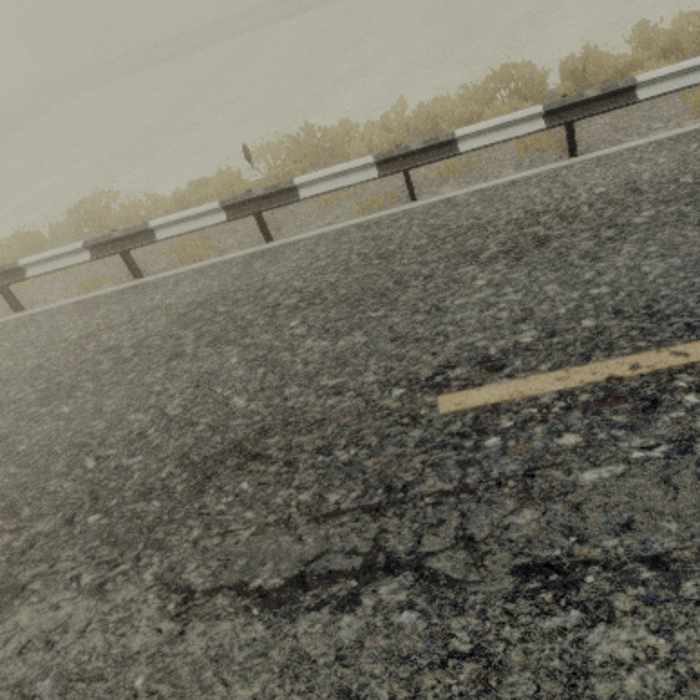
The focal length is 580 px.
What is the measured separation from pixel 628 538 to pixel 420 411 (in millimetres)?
1526

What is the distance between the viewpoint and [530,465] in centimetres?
360

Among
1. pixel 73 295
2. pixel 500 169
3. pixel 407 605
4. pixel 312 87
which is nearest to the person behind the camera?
pixel 407 605

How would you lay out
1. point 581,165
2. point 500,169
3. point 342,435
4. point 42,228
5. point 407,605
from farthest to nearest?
1. point 42,228
2. point 500,169
3. point 581,165
4. point 342,435
5. point 407,605

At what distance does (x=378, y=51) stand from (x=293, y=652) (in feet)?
63.4

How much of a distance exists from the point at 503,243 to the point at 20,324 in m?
6.53

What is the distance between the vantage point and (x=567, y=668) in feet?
9.17

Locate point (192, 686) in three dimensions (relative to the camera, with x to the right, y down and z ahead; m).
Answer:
(-0.83, 1.75, 3.29)

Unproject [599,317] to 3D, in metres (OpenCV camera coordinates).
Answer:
(1.87, -0.26, 4.36)

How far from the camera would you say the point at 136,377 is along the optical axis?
5793mm

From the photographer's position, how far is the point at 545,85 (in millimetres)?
8530

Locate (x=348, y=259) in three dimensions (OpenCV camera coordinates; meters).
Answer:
(-0.02, -1.03, 6.38)

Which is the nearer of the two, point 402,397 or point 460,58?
point 402,397

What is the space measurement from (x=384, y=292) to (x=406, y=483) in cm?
228

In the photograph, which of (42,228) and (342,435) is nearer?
(342,435)

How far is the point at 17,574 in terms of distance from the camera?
14.0 ft

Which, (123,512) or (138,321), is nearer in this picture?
(123,512)

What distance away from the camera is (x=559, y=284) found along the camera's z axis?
4.80 meters

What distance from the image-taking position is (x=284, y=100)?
56.1ft

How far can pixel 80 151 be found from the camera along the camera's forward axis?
2063 centimetres

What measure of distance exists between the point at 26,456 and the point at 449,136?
5408 mm

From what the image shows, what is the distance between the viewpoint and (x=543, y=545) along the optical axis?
3.22m
